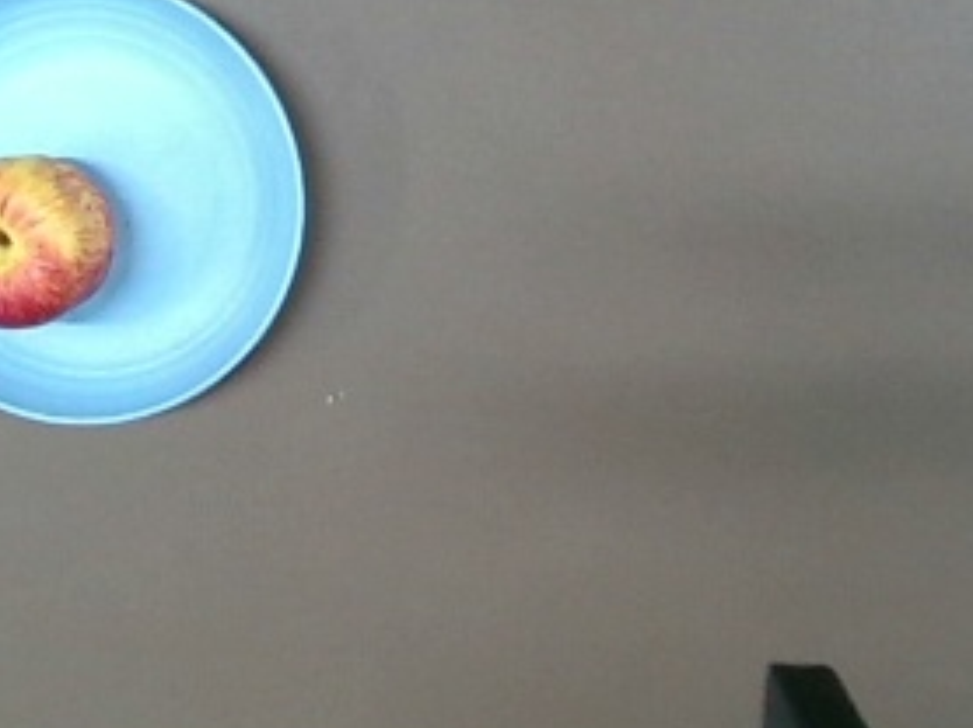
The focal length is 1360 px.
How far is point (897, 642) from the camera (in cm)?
64.2
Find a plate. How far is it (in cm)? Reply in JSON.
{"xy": [197, 162], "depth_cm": 60.7}
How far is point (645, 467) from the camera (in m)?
0.63
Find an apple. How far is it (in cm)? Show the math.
Location: (22, 246)
Edges: (21, 159), (21, 327)
Apparent size = 327 - 159 = 168 px
Real size ≈ 6.9 cm
Depth = focal length × real size / apparent size = 1360 × 6.9 / 168 = 55.9 cm
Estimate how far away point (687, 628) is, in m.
0.64
